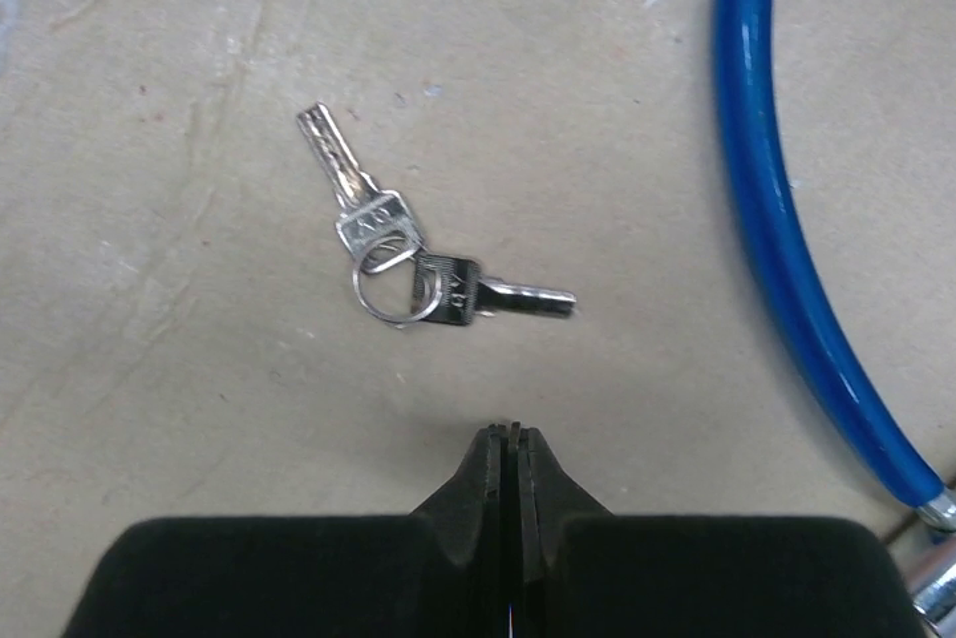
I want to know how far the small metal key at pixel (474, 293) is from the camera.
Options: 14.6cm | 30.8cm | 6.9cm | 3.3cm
14.6cm
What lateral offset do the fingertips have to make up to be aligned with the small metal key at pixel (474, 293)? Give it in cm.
left by 0.9cm
